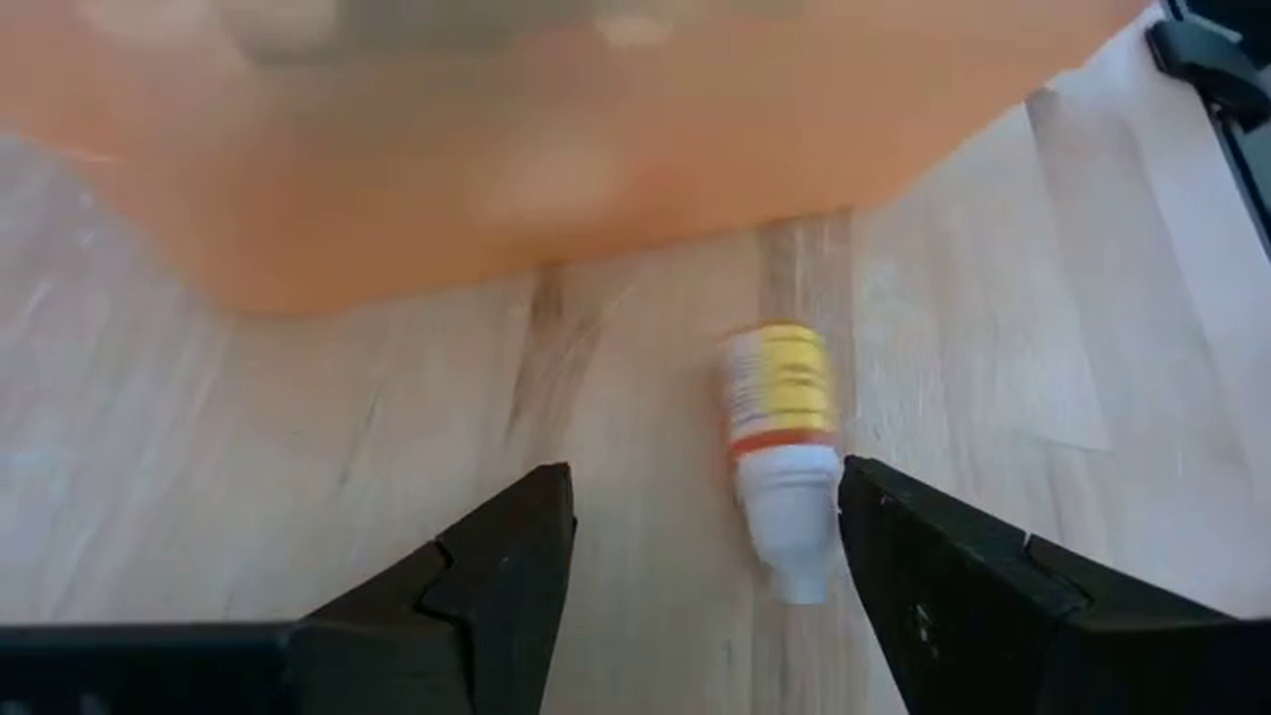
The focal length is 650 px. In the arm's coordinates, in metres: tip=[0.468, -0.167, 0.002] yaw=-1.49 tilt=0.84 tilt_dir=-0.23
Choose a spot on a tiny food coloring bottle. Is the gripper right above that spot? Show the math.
Tiny food coloring bottle: pixel (781, 429)
Going straight down, the gripper lands at: (683, 487)
Gap right in the image ≈ 0.012 m
Gap up in the image ≈ 0.007 m
Image right, in the arm's axes = (cos(yaw), sin(yaw)) = (cos(-1.49), sin(-1.49)) = (0.081, -0.997)
Image up, in the arm's axes = (-sin(yaw), cos(yaw)) = (0.997, 0.081)
Move = gap right × image right + gap up × image up = 0.012 × (0.081, -0.997) + 0.007 × (0.997, 0.081) = (0.008, -0.011) m
Goal = tip + move = (0.468, -0.167) + (0.008, -0.011) = (0.476, -0.178) m
Length of the move = √(0.008² + (-0.011)²) = 0.014 m
Lined up (within 0.02 m)? 0.014 < 0.02, so yes
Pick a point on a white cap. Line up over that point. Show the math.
White cap: pixel (799, 547)
Going straight down, the gripper lands at: (683, 487)
Gap right in the image ≈ 0.015 m
Gap up in the image ≈ -0.011 m
Image right, in the arm's axes = (cos(yaw), sin(yaw)) = (cos(-1.49), sin(-1.49)) = (0.081, -0.997)
Image up, in the arm's axes = (-sin(yaw), cos(yaw)) = (0.997, 0.081)
Move = gap right × image right + gap up × image up = 0.015 × (0.081, -0.997) + (-0.011) × (0.997, 0.081) = (-0.010, -0.016) m
Goal = tip + move = (0.468, -0.167) + (-0.010, -0.016) = (0.458, -0.183) m
Length of the move = √((-0.010)² + (-0.016)²) = 0.019 m
Lined up to begin with (within 0.02 m)? 0.019 < 0.02, so yes
